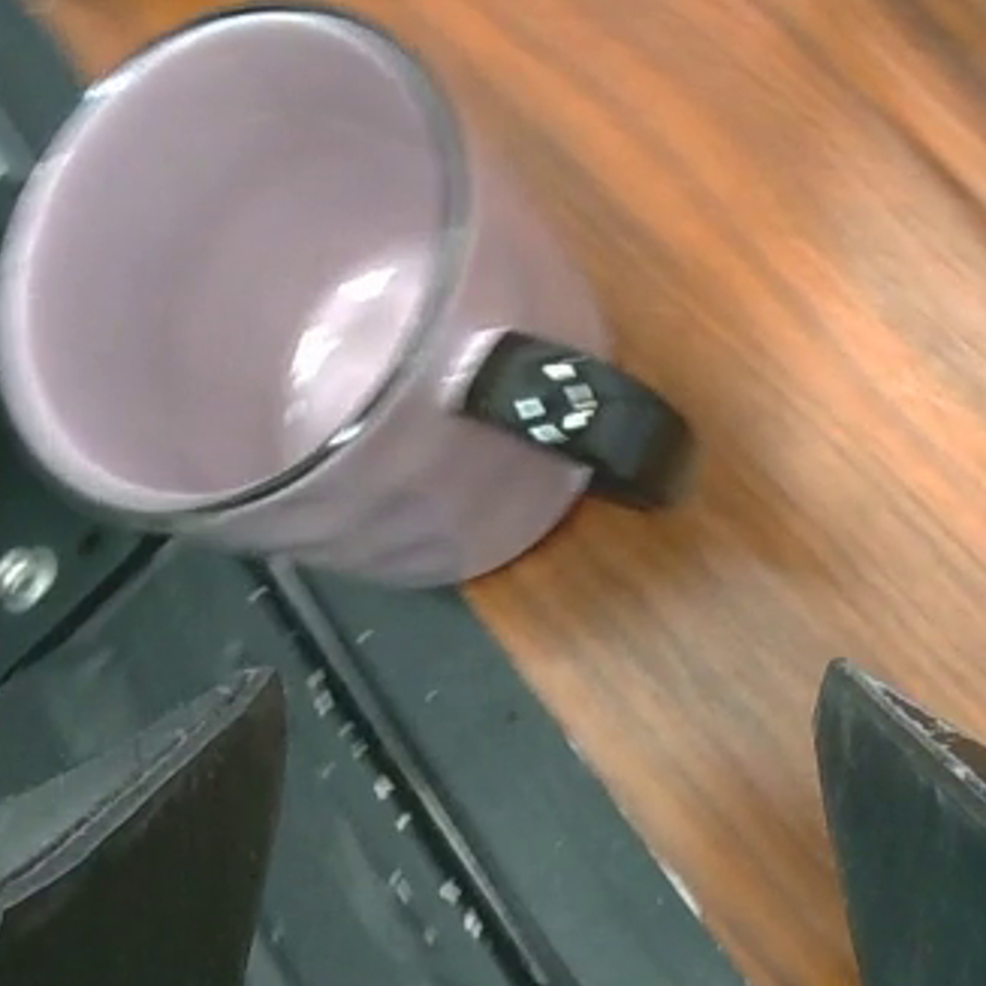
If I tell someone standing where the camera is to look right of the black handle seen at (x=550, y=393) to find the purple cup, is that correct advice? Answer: no
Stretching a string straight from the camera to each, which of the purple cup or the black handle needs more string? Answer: the purple cup
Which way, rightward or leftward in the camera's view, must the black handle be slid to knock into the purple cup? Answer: leftward
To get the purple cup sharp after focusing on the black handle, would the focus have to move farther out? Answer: yes
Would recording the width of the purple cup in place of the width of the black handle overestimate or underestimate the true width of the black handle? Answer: overestimate
